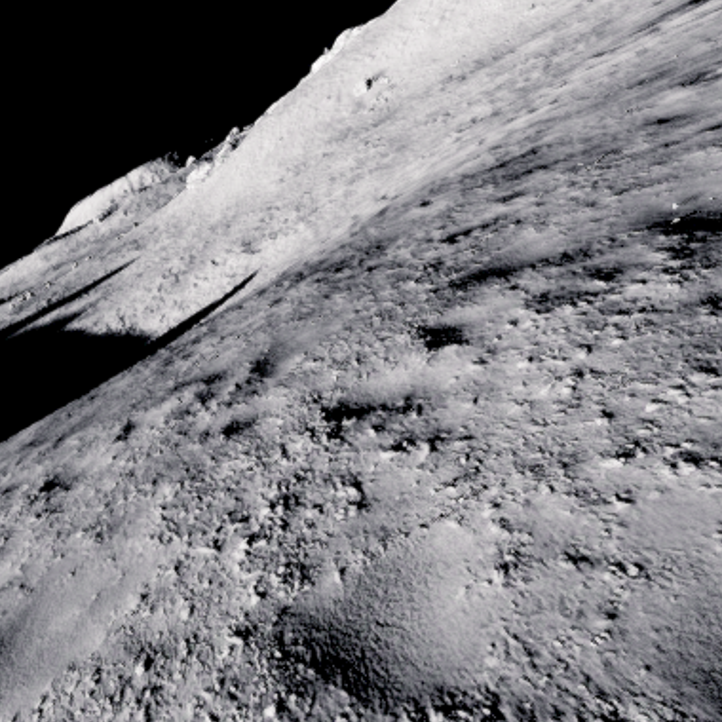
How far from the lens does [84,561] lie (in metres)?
4.38

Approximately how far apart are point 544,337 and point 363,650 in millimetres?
2501

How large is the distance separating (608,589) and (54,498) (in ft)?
18.3

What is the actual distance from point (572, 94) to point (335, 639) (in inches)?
655

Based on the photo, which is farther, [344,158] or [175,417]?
[344,158]

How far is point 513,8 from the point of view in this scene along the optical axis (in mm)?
57794

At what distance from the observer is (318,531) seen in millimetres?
3443

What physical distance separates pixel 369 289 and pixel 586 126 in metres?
5.27

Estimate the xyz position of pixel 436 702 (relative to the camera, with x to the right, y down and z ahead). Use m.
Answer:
(0.25, 1.21, 2.22)

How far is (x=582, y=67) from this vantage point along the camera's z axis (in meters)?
23.0

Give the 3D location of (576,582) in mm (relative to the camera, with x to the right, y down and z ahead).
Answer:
(786, 834, 2445)

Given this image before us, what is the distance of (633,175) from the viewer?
21.8 feet

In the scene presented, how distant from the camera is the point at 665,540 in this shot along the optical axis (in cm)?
246

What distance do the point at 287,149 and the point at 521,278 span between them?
7096 centimetres

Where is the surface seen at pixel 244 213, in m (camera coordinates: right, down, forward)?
(-11.86, -14.57, 58.98)

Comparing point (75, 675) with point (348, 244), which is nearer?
point (75, 675)

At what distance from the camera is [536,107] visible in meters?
19.3

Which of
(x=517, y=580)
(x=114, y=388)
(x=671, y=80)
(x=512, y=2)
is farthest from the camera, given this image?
(x=512, y=2)

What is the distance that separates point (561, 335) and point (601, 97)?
10314 mm

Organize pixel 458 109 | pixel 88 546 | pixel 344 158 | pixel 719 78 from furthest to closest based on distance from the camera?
pixel 344 158
pixel 458 109
pixel 719 78
pixel 88 546

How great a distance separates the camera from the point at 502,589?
2550mm

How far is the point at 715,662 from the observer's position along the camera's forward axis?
78.7 inches

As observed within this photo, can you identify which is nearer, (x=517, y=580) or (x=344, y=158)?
(x=517, y=580)
